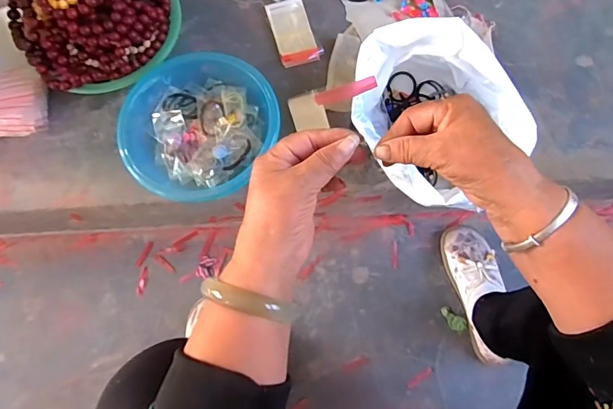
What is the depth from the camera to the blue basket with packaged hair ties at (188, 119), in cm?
66.4
